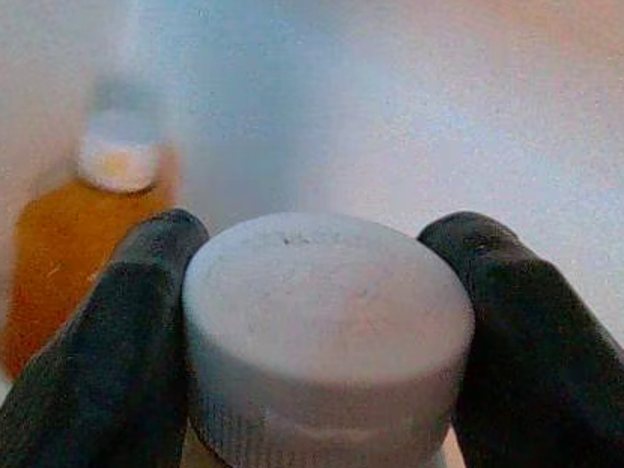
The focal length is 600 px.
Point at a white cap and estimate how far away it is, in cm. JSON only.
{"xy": [328, 324], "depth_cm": 7.2}
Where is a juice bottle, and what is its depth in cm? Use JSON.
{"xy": [71, 227], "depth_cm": 20.9}
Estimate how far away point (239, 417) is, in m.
0.070
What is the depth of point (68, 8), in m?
0.201
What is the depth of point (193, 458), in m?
0.078
